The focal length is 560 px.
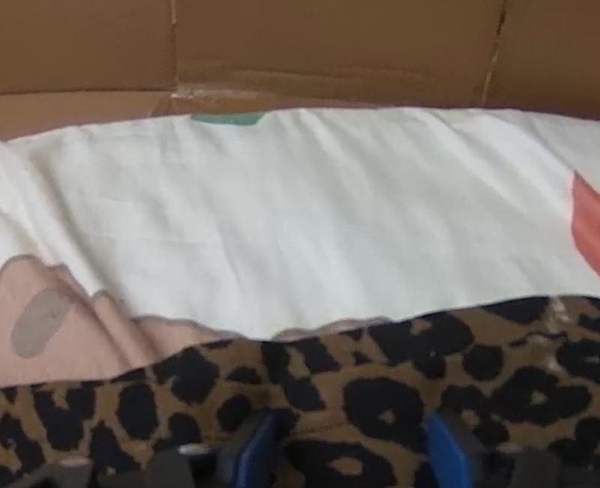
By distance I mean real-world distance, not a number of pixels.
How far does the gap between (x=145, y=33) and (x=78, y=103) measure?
6.8 cm

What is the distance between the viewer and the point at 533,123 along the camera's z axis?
30.7cm

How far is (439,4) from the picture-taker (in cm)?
30.6

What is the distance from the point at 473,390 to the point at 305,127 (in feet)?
0.612

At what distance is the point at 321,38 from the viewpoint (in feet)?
1.092

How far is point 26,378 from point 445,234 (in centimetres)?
19.0

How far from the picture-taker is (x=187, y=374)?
0.547ft

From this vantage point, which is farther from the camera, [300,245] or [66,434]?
[300,245]

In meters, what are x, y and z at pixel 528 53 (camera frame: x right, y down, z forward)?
(0.143, -0.125, 0.318)

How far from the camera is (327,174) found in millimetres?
274

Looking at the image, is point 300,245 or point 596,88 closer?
point 300,245

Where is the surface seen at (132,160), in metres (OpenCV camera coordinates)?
(-0.085, -0.043, 0.272)

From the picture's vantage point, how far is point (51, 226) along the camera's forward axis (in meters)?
0.231

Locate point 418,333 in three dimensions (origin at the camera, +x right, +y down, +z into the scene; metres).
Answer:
(0.038, 0.029, 0.173)

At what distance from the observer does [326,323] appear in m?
0.211

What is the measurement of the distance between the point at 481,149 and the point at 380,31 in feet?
0.326

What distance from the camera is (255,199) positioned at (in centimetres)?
25.8

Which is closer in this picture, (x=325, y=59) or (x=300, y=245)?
(x=300, y=245)

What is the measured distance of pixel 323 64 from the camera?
0.344 metres

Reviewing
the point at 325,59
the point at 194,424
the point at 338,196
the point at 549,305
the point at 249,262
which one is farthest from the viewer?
the point at 325,59

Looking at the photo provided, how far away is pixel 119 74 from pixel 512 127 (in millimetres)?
259

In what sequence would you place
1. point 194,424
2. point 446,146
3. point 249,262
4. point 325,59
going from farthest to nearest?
point 325,59 → point 446,146 → point 249,262 → point 194,424

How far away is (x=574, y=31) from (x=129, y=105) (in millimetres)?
291
